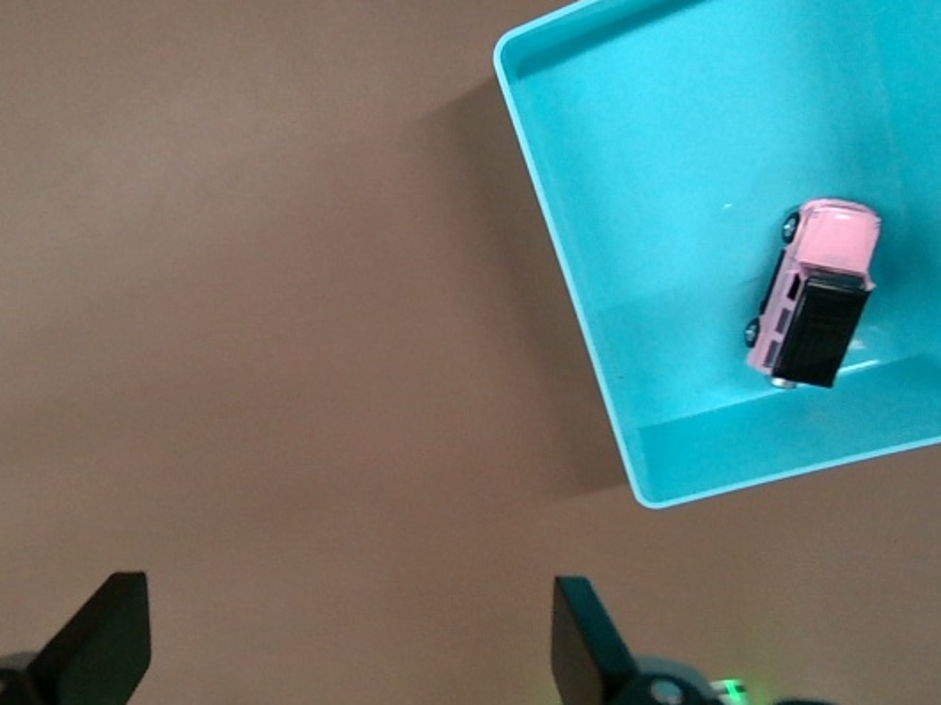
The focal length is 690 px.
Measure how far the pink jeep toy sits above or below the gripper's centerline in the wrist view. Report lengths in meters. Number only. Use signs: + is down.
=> -0.031
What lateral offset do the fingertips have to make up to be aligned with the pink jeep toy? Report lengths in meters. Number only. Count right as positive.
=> 0.273
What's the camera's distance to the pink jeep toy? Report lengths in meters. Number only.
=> 0.446
